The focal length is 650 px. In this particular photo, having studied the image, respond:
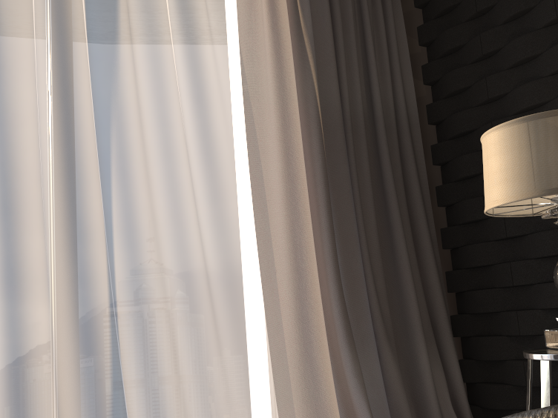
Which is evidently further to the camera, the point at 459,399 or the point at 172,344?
the point at 459,399

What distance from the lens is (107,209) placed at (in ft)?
7.32

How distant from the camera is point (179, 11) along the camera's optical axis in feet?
8.29

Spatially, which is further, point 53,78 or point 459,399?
point 459,399

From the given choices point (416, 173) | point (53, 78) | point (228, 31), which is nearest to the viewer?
point (53, 78)

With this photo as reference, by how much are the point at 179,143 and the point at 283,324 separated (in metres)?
0.78

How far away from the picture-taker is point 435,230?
3.11 m

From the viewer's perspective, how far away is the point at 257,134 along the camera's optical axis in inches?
101

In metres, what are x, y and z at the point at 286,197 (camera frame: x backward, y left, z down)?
(-2.60, -0.03, -0.05)

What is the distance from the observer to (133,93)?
229cm

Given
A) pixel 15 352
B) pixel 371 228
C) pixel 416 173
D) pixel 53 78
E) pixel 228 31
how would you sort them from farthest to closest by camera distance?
pixel 416 173
pixel 371 228
pixel 228 31
pixel 53 78
pixel 15 352

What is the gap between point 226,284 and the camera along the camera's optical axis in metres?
2.44

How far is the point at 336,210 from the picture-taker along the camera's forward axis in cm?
272

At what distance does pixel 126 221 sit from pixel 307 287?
2.35ft

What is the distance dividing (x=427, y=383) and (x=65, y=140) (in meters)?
1.65

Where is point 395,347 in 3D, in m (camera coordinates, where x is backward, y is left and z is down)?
(-2.70, -0.49, 0.58)

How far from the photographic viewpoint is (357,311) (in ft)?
8.61

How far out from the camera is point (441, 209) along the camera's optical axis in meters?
3.08

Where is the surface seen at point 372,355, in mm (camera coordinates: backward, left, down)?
(-2593, -371, 586)

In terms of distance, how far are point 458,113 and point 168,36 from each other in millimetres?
1288

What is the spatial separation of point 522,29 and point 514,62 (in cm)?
15

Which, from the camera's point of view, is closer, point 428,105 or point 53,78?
point 53,78

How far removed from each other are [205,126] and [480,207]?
1.21 metres
